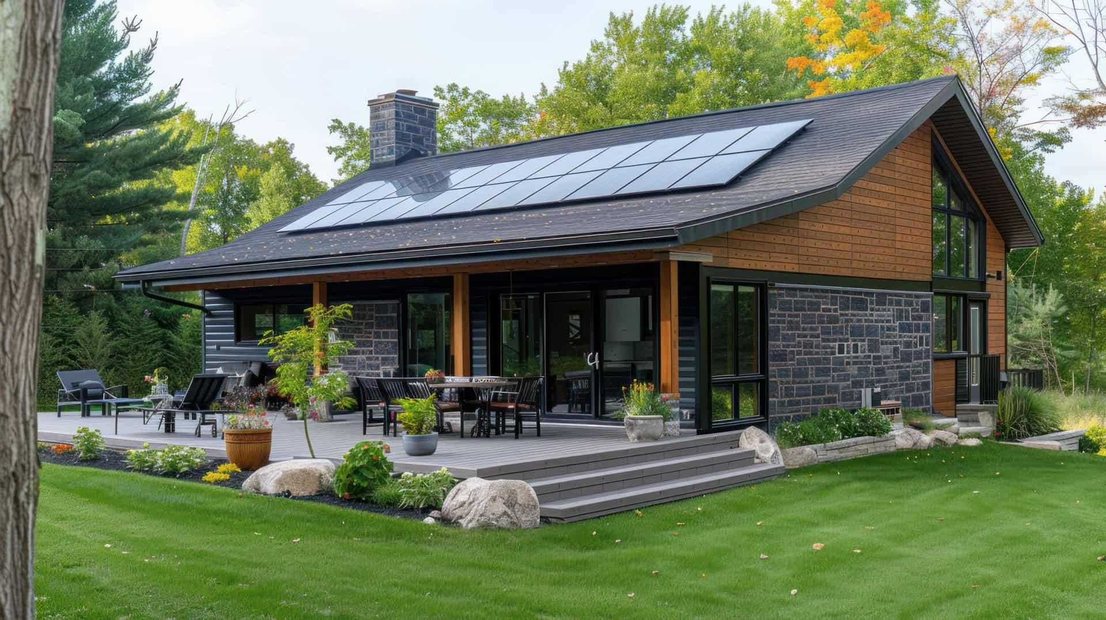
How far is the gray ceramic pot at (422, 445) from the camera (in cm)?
963.3
